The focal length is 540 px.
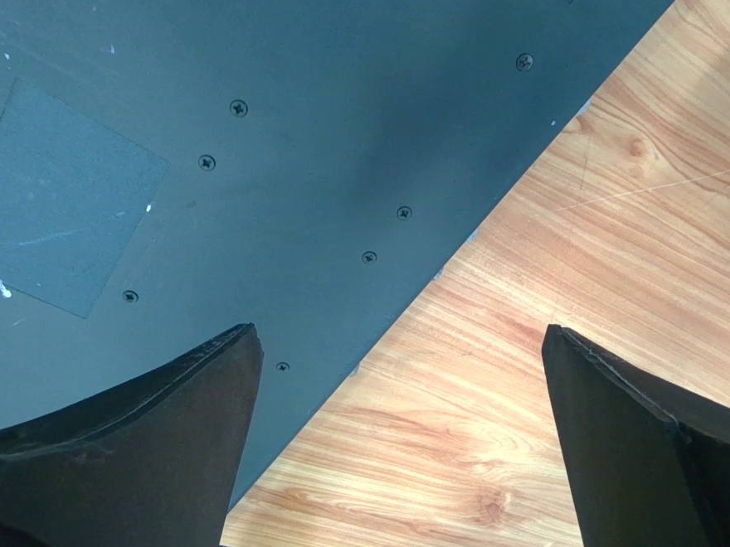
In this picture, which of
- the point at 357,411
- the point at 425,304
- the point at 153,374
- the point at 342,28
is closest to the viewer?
the point at 153,374

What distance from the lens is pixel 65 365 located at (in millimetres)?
238

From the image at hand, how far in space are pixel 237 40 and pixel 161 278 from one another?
3.83 inches

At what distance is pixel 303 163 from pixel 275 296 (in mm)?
59

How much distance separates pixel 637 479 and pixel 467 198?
0.438 feet

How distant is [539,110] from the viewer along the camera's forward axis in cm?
18.6

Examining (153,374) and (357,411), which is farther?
(357,411)

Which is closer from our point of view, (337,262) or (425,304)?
(337,262)

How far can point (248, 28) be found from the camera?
0.559ft

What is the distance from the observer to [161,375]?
0.353 ft

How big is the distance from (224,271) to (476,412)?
190mm

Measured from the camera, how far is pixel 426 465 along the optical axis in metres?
0.355

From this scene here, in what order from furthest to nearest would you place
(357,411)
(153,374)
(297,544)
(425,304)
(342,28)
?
(297,544)
(357,411)
(425,304)
(342,28)
(153,374)

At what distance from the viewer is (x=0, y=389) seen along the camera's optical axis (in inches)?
9.58

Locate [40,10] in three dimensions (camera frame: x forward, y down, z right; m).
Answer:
(0.166, -0.079, -0.097)

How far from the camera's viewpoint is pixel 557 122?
0.619 ft

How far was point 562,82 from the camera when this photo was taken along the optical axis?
18.1 centimetres

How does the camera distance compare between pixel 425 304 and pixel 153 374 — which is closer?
pixel 153 374

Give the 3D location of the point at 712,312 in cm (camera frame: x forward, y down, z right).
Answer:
(29.7, 2.3, 20.4)

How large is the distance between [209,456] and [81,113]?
13.0 centimetres

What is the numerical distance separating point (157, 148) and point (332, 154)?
0.060 metres

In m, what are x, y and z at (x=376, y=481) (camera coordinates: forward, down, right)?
(0.361, 0.140, 0.008)

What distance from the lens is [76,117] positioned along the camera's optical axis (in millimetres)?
183
